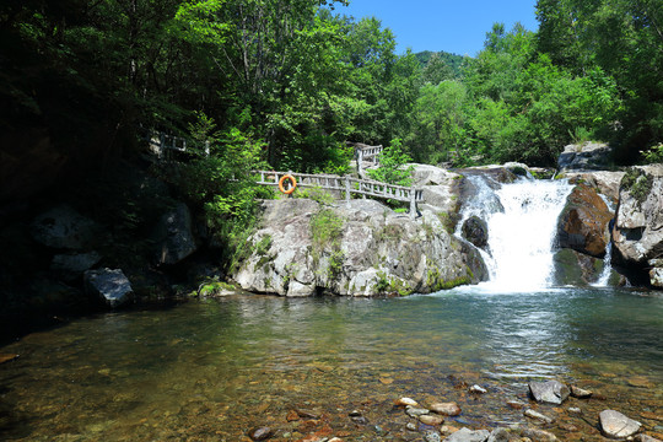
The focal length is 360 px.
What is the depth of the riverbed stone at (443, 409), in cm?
412.5
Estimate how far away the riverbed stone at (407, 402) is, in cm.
435.9
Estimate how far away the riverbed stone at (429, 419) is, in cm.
393.1
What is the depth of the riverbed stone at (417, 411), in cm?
414.3
